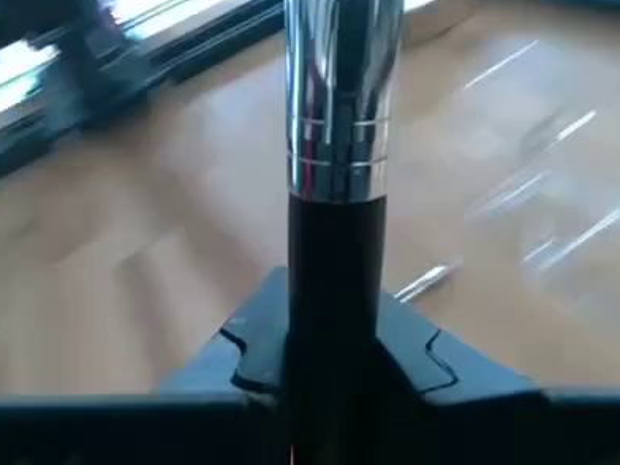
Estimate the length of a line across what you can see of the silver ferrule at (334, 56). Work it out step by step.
True size: about 1.4 cm
Edge pixels: (288, 54), (393, 59)
Apparent size = sqrt((393 - 288)^2 + (59 - 54)^2) = 105 px
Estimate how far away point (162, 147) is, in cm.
45.8
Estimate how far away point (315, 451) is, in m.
0.077
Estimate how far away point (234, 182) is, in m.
0.386
